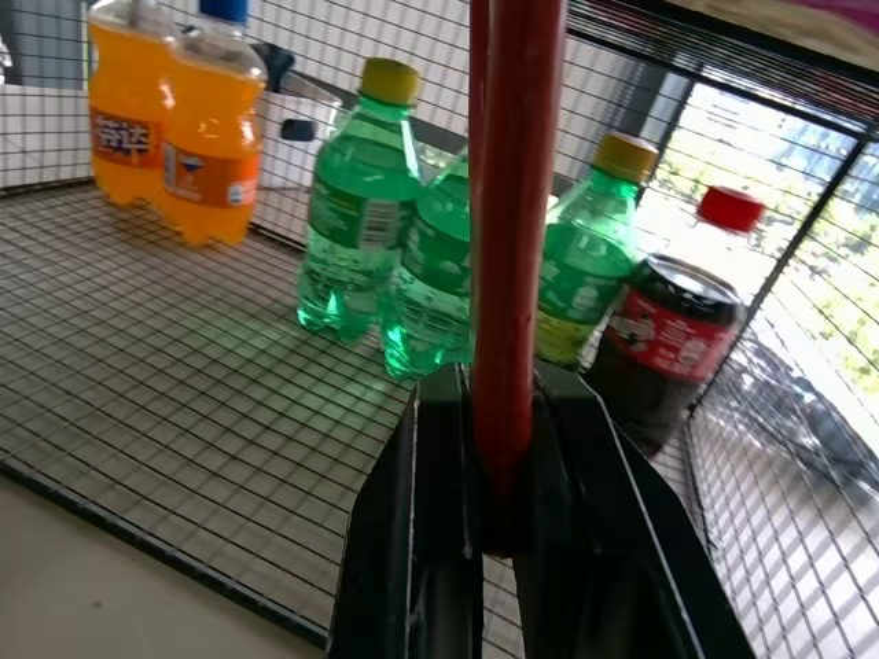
I'd like to know the width of the cap @ (389, 81). Give it in mm.
30 mm
Checking: how far is the cap @ (389, 81) from the bottle @ (364, 191)? Give it in mm.
58 mm
